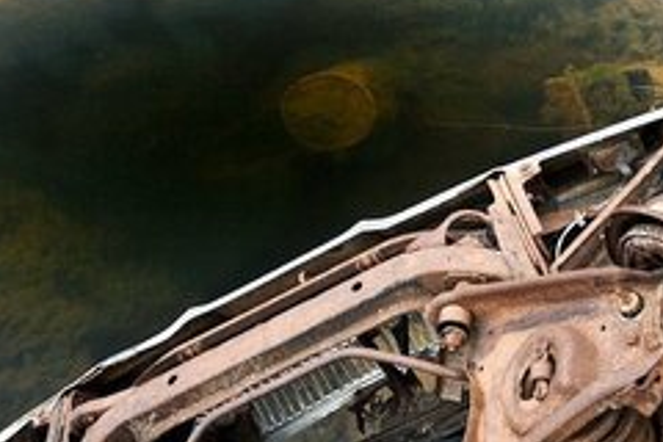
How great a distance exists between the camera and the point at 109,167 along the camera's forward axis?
5.36 m

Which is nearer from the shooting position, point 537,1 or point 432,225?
point 432,225

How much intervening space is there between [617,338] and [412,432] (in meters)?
1.70

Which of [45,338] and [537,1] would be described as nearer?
[45,338]

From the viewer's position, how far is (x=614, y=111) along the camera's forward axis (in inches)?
206

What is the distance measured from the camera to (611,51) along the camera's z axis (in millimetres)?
5702

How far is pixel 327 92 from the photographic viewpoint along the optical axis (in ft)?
18.6

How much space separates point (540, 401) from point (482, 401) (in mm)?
204

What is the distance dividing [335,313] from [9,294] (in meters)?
2.53

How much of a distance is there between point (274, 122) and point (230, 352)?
293cm

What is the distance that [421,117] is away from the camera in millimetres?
5443

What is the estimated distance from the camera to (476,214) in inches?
111

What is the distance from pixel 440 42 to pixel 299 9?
40.6 inches

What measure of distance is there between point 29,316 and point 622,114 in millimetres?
3280

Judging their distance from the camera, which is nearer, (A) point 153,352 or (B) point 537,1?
(A) point 153,352

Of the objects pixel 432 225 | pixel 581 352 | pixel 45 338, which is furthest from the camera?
pixel 45 338

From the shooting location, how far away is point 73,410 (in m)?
3.00

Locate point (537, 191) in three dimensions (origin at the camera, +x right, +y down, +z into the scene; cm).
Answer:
(70, -10, 309)

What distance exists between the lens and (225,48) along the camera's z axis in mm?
6051

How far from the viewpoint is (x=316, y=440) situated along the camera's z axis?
143 inches

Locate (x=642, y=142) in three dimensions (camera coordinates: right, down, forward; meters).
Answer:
(1.08, -0.27, 3.11)

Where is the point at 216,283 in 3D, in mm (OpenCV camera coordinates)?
(-542, 295, 4679)

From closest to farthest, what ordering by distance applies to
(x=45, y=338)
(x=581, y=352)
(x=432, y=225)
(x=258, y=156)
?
1. (x=581, y=352)
2. (x=432, y=225)
3. (x=45, y=338)
4. (x=258, y=156)
